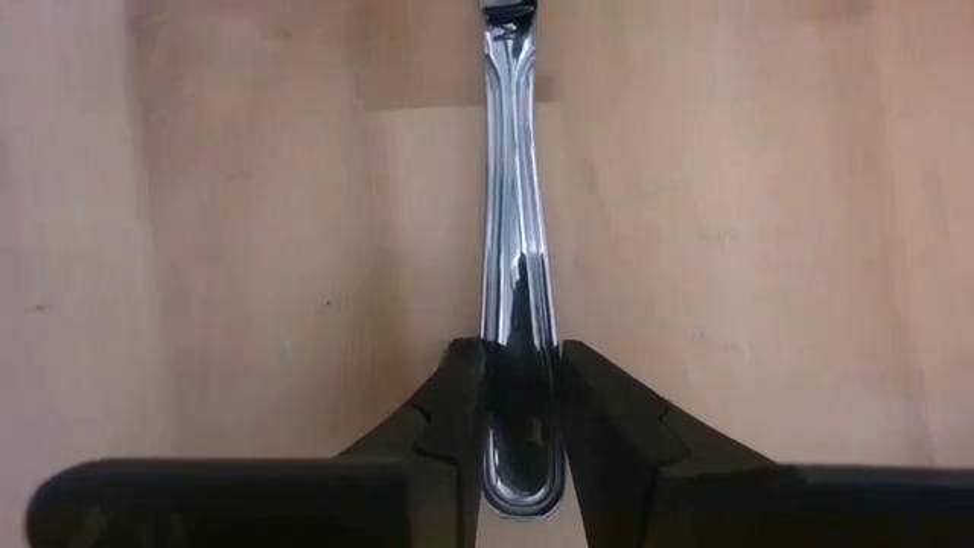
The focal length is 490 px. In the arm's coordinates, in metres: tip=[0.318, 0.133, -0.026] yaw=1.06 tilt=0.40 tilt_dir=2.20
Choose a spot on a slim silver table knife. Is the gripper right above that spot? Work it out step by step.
Slim silver table knife: at (522, 446)
Spot straight below the gripper: (530, 360)
Offset right in the image: about -0.006 m
Offset up in the image: about -0.014 m
Image right, in the arm's axes = (cos(yaw), sin(yaw)) = (cos(1.06), sin(1.06)) = (0.489, 0.872)
Image up, in the arm's axes = (-sin(yaw), cos(yaw)) = (-0.872, 0.489)
Move = offset right * image right + offset up * image up = -0.006 * (0.489, 0.872) + (-0.014) * (-0.872, 0.489) = (0.009, -0.012) m
Target = tip + move = (0.318, 0.133) + (0.009, -0.012) = (0.327, 0.121) m
Distance to move = sqrt(0.009^2 + (-0.012)^2) = 0.015 m
Lined up (within 0.02 m)? 0.015 < 0.02, so yes
